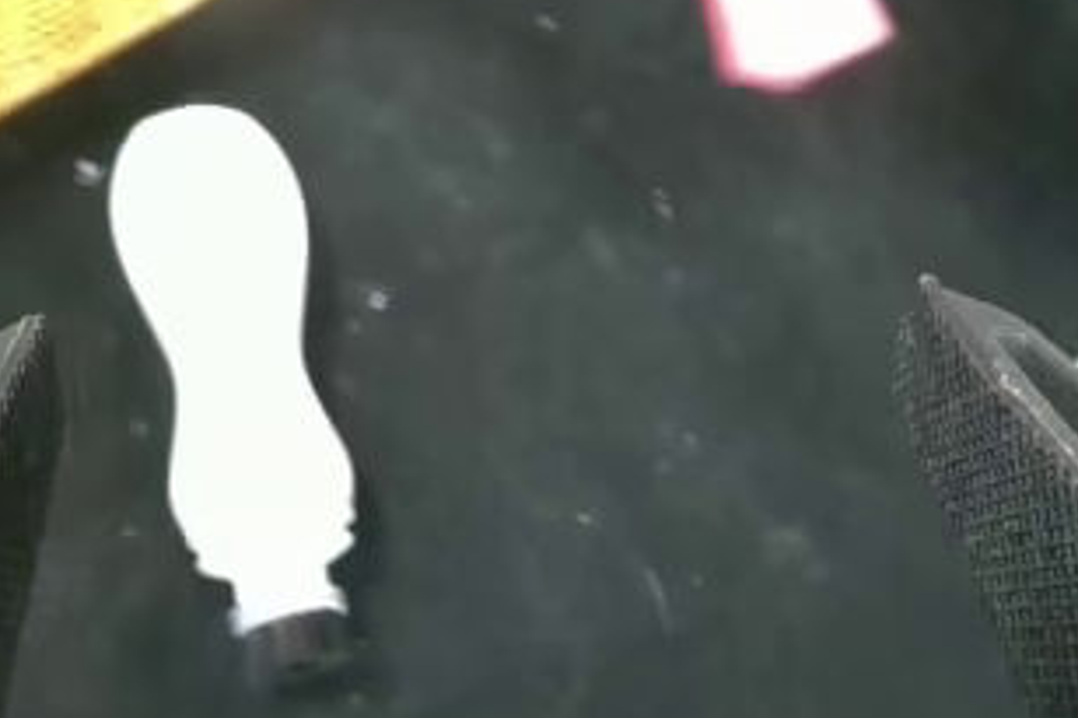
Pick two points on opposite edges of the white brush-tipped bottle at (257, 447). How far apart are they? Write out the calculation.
True size ≈ 14.9 cm
Edge pixels: (184, 106), (306, 671)
Size in the image = √((306 − 184)² + (671 − 106)²) = 578 px
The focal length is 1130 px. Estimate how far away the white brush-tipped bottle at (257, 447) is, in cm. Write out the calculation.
Depth = focal length × true size / size in the image = 1130 × 14.9 / 578 = 29.1 cm
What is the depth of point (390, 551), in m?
0.30
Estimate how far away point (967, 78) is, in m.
0.41
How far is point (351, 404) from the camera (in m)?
0.31
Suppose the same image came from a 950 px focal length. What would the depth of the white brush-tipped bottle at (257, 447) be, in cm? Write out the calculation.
Depth = focal length × true size / size in the image = 950 × 14.9 / 578 = 24.5 cm
